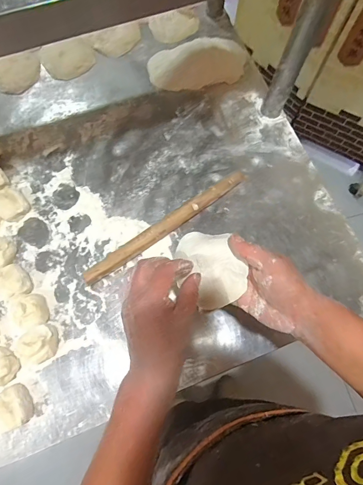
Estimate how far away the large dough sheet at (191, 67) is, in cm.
64.2
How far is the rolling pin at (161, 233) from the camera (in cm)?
55.4
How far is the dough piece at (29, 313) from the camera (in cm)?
49.1
